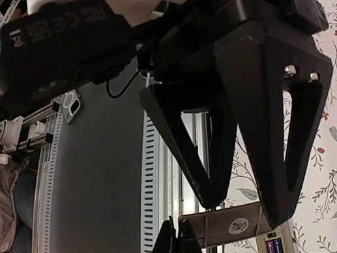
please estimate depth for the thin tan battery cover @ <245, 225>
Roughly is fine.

0.10 meters.

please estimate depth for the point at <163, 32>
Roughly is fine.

0.10 meters.

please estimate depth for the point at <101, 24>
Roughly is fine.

0.06 meters.

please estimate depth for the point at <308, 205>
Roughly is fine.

0.25 meters.

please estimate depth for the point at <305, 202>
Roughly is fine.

0.26 meters.

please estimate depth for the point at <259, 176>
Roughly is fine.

0.08 meters.

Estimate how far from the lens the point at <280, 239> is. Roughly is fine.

0.24 meters.

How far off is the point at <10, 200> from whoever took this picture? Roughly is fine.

0.68 meters.

